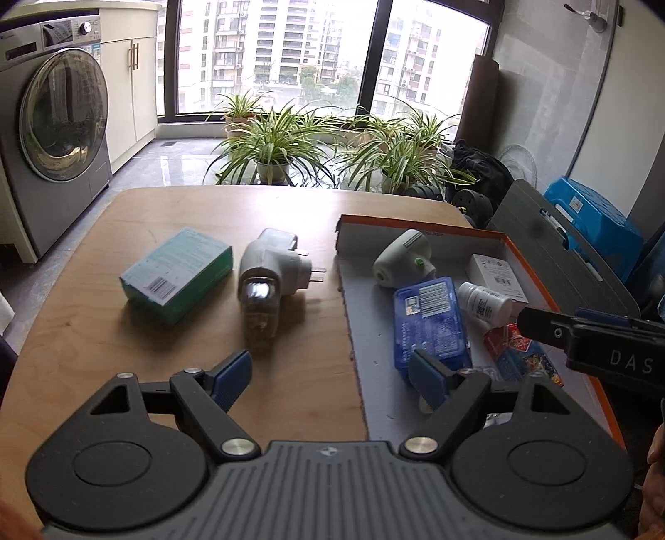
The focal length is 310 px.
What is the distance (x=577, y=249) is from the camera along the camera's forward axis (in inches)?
23.70

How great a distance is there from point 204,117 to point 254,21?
26.28 inches

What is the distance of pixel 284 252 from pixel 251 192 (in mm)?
208

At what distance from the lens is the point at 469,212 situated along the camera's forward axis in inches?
44.03

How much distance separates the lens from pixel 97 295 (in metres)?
0.262

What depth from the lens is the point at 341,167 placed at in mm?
1196

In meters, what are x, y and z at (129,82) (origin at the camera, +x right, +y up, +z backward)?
(-1.001, 0.998, -1.047)

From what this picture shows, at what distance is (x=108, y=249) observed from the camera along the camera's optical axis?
31.3 cm

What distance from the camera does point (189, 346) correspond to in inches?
9.61

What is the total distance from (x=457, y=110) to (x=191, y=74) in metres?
1.680

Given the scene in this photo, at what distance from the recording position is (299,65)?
146.3cm

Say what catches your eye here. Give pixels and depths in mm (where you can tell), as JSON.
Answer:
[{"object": "white carton", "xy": [497, 277], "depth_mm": 329}, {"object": "clear bottle", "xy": [266, 283]}, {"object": "washing machine", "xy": [54, 125]}, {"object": "teal box", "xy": [177, 276], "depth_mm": 257}, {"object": "red packet", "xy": [518, 347], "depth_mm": 264}, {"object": "orange-rimmed cardboard box", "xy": [426, 228]}]

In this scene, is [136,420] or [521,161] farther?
[521,161]

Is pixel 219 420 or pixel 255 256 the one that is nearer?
pixel 219 420

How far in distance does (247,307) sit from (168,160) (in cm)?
152.6

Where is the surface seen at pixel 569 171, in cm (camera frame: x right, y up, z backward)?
(101.3, 48.0, -97.0)

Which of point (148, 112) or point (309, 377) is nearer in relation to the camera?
point (309, 377)

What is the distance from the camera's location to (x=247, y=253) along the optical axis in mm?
270
